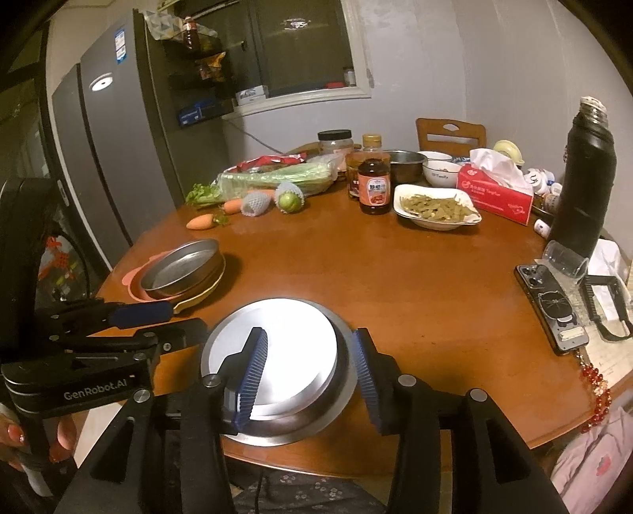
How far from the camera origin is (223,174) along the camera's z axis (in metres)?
0.540

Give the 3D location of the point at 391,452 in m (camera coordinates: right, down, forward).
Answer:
(0.062, 0.145, 0.147)

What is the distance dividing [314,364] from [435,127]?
4.288 feet

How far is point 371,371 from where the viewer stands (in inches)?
3.50

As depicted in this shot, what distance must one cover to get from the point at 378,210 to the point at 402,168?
0.590 ft

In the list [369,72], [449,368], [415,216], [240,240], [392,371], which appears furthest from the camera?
[369,72]

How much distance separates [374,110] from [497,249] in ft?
4.039

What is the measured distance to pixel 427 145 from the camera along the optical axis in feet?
3.383

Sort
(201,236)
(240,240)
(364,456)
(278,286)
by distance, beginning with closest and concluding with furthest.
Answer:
(364,456) → (278,286) → (240,240) → (201,236)

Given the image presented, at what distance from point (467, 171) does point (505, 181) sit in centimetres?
8.8

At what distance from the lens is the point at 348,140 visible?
56.8 centimetres

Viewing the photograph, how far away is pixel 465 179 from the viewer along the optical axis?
40.9 cm

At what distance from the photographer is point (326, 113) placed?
1212 millimetres

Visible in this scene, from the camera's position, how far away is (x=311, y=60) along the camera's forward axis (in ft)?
3.407

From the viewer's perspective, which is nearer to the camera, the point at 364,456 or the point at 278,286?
the point at 364,456

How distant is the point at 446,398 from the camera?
72 mm

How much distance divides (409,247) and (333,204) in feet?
0.706

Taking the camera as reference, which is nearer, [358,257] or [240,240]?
[358,257]

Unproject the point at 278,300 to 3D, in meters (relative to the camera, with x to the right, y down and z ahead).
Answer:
(-0.030, 0.026, 0.210)

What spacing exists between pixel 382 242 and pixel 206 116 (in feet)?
3.367

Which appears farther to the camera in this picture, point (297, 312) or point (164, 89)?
point (164, 89)

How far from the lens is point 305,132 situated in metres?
1.301

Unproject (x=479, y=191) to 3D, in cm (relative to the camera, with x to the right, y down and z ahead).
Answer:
(34.2, -16.1, 39.7)
